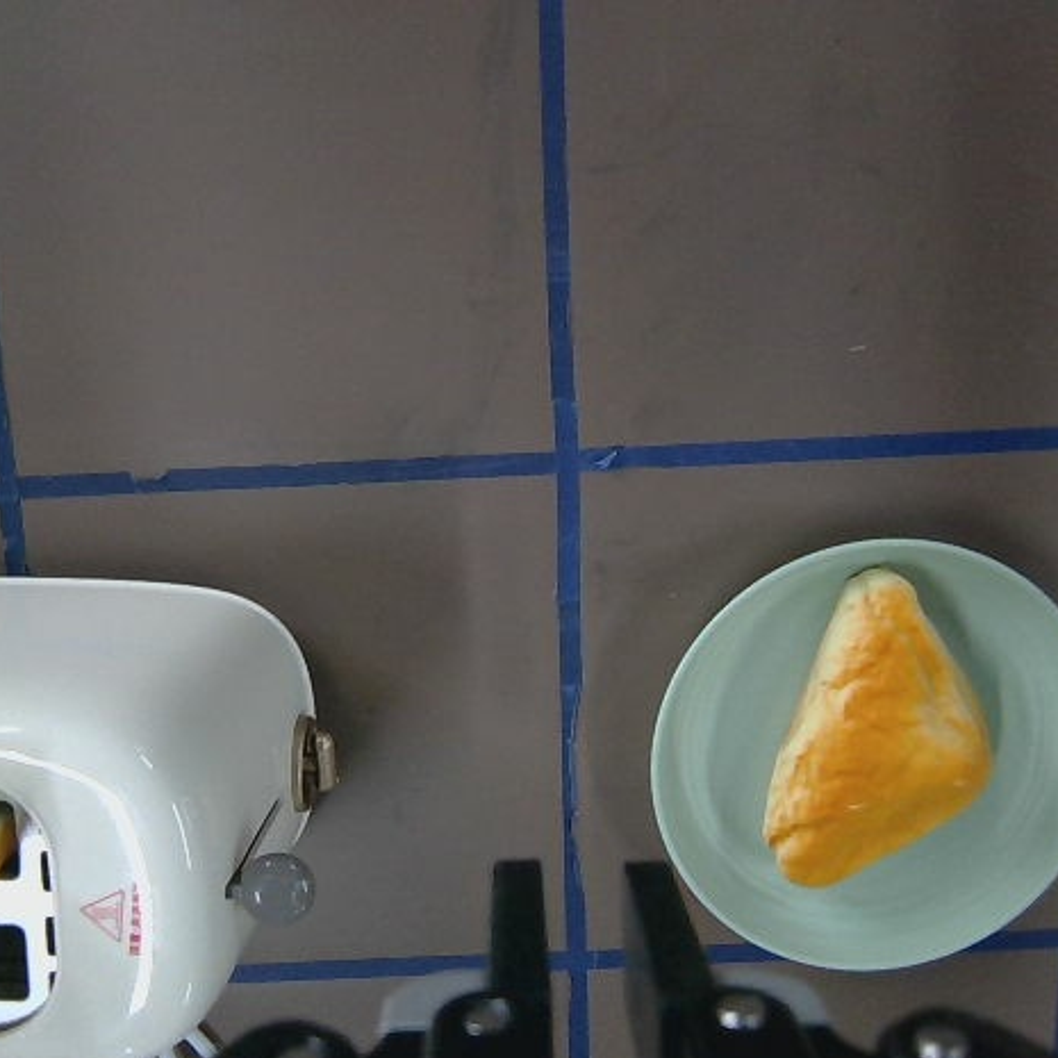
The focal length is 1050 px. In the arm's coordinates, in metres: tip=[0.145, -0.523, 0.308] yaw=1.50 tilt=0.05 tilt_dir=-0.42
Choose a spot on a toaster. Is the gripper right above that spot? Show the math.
Toaster: pixel (44, 683)
Where the gripper would land: (543, 581)
Offset right in the picture ≈ -0.158 m
Offset up in the picture ≈ -0.004 m
Picture right, in the arm's axes = (cos(yaw), sin(yaw)) = (cos(1.50), sin(1.50)) = (0.071, 0.997)
Picture up, in the arm's axes = (-sin(yaw), cos(yaw)) = (-0.997, 0.071)
Move = offset right · picture right + offset up · picture up = -0.158 · (0.071, 0.997) + (-0.004) · (-0.997, 0.071) = (-0.007, -0.158) m
New position = tip + move = (0.145, -0.523) + (-0.007, -0.158) = (0.138, -0.681) m
Length of the move = √((-0.007)² + (-0.158)²) = 0.158 m
Lined up (within 0.02 m)? 0.158 ≥ 0.02, so no
